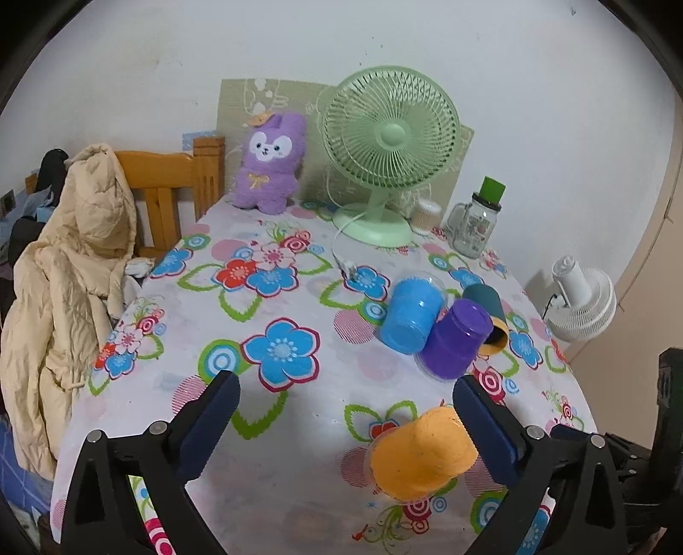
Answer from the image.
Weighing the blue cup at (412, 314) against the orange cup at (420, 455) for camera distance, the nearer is the orange cup.
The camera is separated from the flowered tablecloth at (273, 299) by 326 mm.
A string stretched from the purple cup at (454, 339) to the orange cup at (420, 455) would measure 141 mm.
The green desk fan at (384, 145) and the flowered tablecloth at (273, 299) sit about 268 mm from each other.
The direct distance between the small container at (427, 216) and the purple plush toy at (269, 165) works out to 355 mm.
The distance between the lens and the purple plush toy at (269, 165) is 447 mm.
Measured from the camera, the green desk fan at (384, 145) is 334 mm away.
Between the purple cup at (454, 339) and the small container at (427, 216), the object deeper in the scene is the small container.
